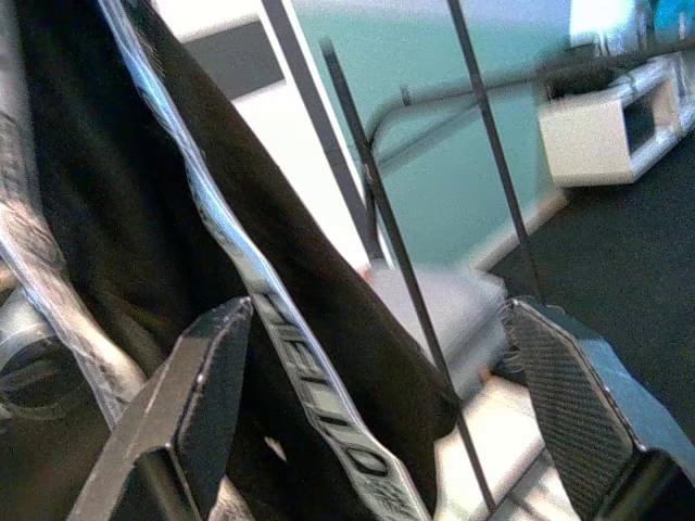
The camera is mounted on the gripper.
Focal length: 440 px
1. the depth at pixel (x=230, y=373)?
About 0.091m
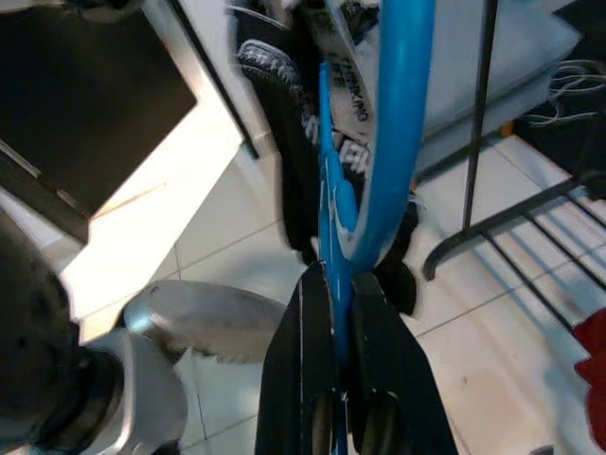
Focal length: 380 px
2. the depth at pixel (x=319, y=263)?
About 0.092m
